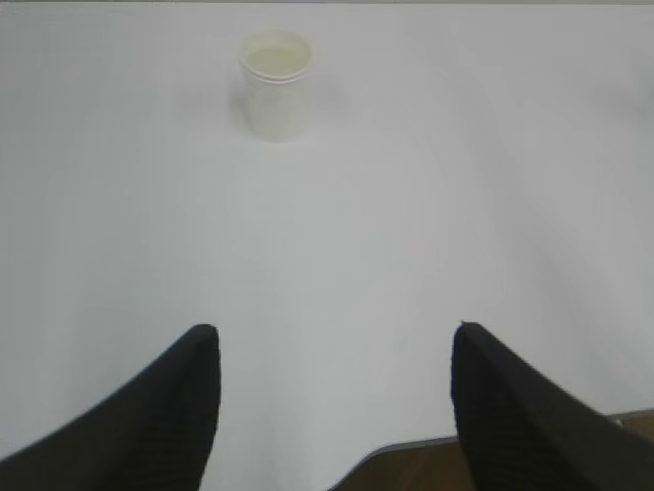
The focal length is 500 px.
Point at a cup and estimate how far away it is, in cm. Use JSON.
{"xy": [276, 56], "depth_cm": 48.0}
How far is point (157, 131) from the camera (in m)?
0.508
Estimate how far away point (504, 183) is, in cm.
50.6
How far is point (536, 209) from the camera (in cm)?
48.7
